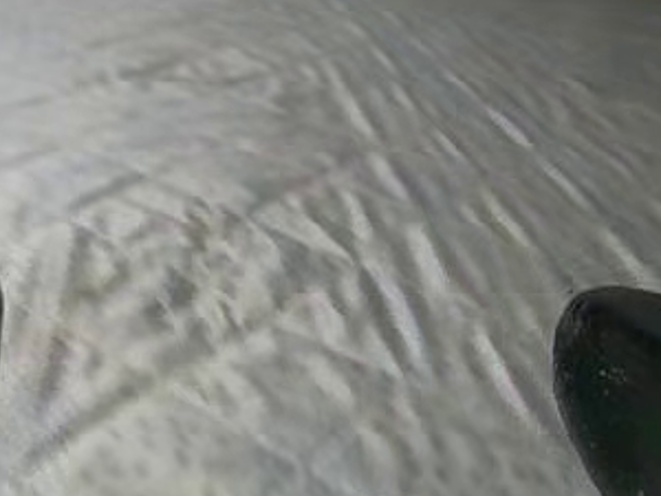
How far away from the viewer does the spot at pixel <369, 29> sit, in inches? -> 43.0 in
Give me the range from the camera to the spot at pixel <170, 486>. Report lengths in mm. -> 418 mm
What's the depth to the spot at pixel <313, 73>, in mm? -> 937 mm
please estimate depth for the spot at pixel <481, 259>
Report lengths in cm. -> 64.0 cm
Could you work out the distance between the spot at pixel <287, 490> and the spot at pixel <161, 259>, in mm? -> 221 mm
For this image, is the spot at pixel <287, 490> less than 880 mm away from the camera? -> Yes
